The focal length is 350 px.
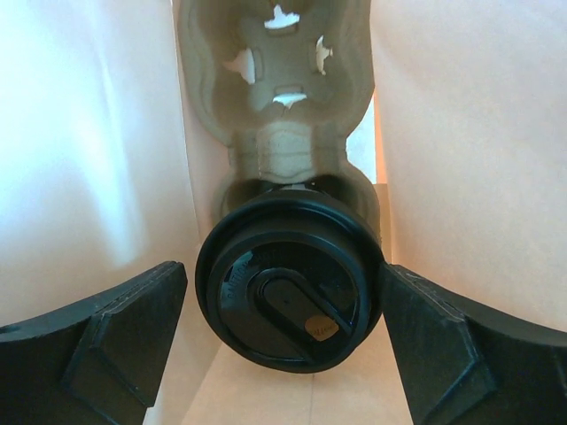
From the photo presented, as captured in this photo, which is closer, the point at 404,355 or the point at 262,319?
the point at 404,355

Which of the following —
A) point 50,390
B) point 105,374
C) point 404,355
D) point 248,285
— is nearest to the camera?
point 50,390

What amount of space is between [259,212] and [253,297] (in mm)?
36

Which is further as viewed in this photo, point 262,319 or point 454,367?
point 262,319

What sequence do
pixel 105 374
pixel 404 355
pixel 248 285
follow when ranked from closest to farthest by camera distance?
1. pixel 105 374
2. pixel 404 355
3. pixel 248 285

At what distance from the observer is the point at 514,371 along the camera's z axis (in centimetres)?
6.3

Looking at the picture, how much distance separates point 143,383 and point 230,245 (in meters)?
0.056

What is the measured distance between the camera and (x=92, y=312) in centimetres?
8.7

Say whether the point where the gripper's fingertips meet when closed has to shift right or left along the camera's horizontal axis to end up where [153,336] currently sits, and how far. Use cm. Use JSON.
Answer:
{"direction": "left", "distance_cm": 4.0}

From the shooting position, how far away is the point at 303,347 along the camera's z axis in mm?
149

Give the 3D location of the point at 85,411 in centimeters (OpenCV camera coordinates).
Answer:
(-4.4, 4.5, 7.7)

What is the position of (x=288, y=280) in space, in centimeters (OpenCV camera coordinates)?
(0.3, 2.8, 14.1)

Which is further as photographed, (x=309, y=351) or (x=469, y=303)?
(x=309, y=351)

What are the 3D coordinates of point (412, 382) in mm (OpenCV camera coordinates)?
(42, 55, 111)

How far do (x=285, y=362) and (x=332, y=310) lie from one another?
35mm

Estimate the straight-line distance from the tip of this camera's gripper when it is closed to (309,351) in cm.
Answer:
4.4

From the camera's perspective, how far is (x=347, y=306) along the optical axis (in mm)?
142

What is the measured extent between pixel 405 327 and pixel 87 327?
3.74 inches

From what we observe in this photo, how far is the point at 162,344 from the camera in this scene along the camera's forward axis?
4.92 inches

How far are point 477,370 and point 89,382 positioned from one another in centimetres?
8.6

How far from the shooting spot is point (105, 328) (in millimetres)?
85

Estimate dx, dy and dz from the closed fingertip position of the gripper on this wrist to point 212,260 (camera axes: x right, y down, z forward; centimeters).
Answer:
(-2.7, 0.3, 0.1)

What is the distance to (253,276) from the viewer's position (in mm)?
143

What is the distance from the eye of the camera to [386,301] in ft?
0.456

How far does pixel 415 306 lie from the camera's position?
10.9 centimetres
